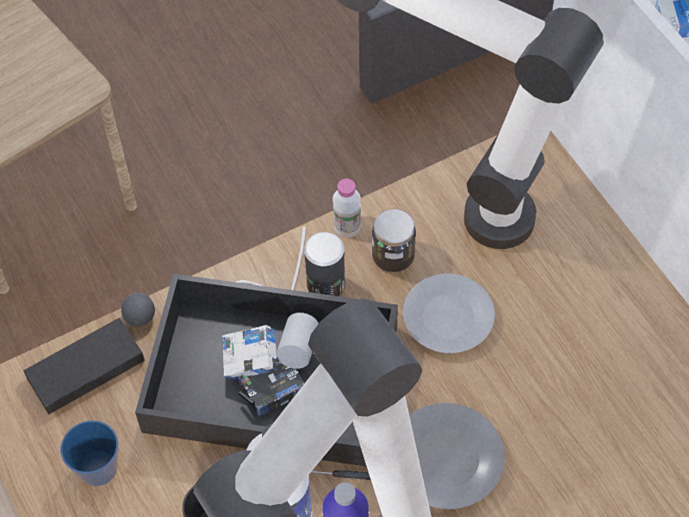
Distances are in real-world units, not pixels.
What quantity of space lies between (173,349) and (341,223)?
362mm

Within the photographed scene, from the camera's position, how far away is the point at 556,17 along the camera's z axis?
79.10 inches

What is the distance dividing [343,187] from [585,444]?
584 millimetres

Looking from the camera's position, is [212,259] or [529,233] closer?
[529,233]

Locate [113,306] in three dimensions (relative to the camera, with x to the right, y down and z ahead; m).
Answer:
(-0.560, 0.116, 3.342)

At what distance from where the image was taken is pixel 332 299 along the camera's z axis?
2.277 meters

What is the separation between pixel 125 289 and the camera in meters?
3.366

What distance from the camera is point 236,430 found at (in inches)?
85.20

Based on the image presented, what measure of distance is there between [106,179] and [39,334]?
1.537ft

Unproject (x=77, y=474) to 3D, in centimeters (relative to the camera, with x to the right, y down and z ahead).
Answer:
(-41.2, 33.3, 213.2)

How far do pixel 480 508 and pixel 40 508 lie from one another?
691 mm

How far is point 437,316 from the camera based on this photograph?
2338 mm

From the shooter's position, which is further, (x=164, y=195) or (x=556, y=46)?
(x=164, y=195)

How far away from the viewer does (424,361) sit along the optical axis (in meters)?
2.297

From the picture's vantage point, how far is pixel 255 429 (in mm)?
2154

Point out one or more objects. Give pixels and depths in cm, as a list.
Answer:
- can [325,264]: 226.0 cm
- plate [456,454]: 220.3 cm

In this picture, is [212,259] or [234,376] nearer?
[234,376]

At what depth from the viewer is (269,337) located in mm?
2235
